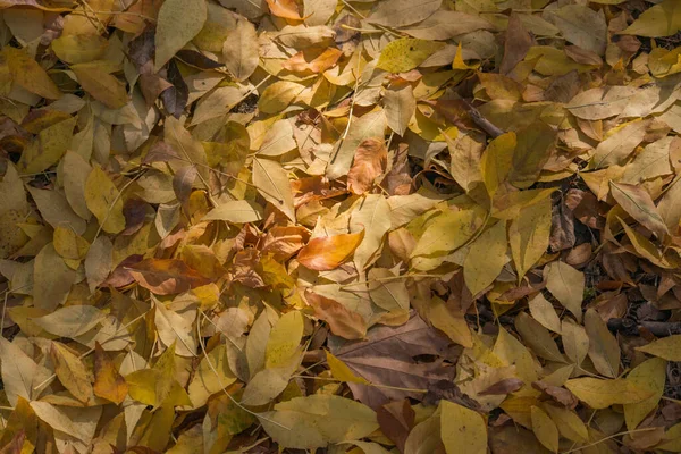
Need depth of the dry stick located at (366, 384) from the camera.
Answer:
About 74.1 cm
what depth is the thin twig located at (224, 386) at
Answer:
About 74.7 cm
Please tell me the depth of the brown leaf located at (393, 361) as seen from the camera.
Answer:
About 75.1 cm
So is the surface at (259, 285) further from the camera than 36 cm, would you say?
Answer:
Yep
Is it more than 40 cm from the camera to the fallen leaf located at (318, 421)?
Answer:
Yep
